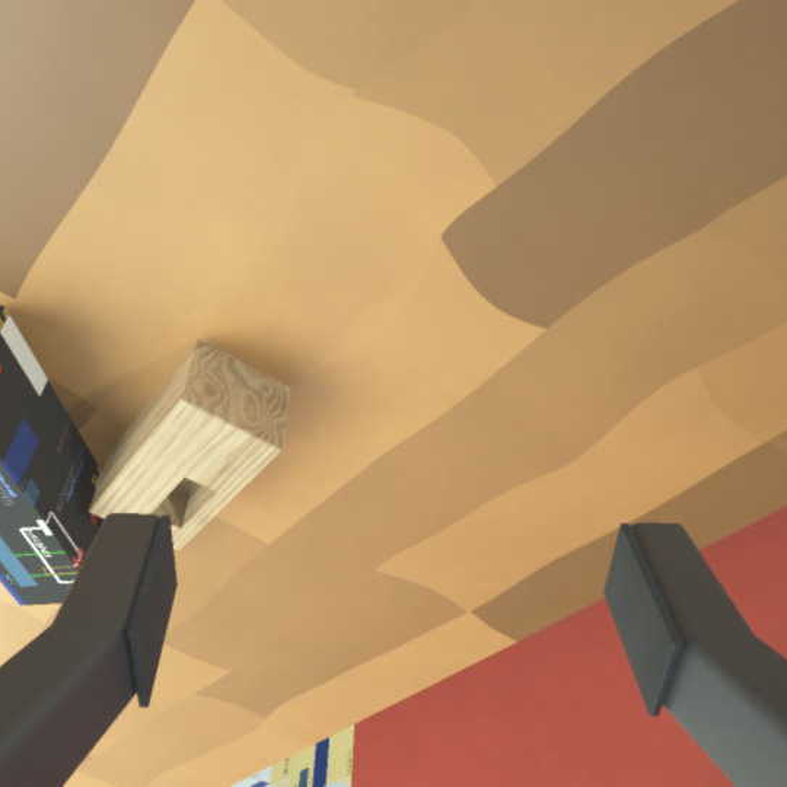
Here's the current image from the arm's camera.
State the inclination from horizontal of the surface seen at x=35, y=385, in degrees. 90°.
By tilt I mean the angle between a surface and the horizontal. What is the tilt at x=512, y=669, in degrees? 90°.
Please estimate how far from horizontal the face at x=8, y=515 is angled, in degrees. 0°.
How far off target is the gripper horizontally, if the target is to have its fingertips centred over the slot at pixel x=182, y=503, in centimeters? 13 centimetres.
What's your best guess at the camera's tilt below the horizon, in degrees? 46°.
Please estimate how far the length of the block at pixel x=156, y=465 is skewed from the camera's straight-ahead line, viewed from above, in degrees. 37°.
